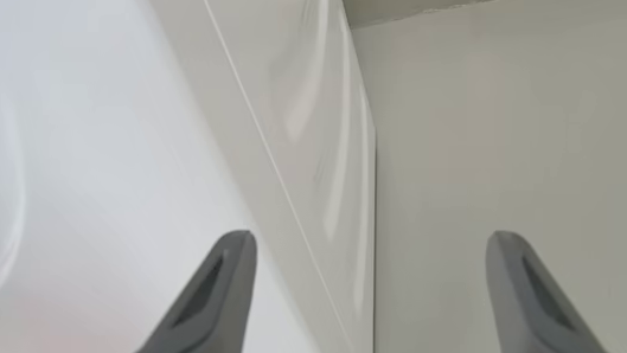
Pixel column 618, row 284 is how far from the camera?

~52.4 cm.

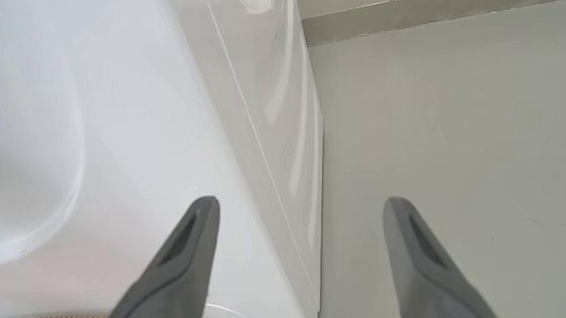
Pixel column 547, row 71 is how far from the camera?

~76.3 cm.

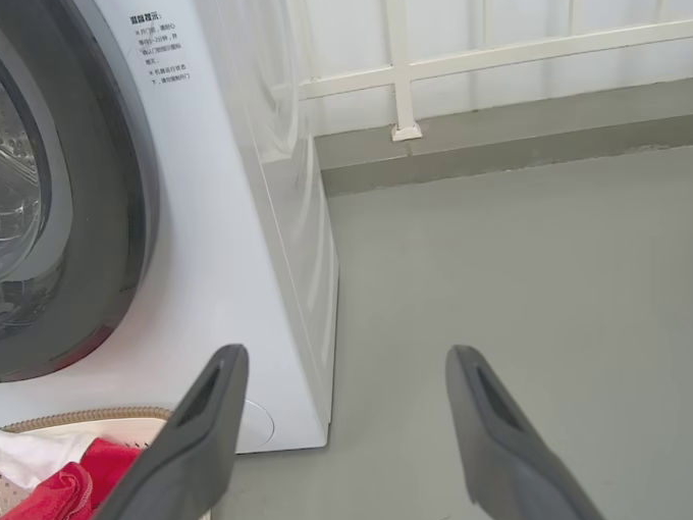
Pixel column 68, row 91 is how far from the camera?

~36.2 cm.

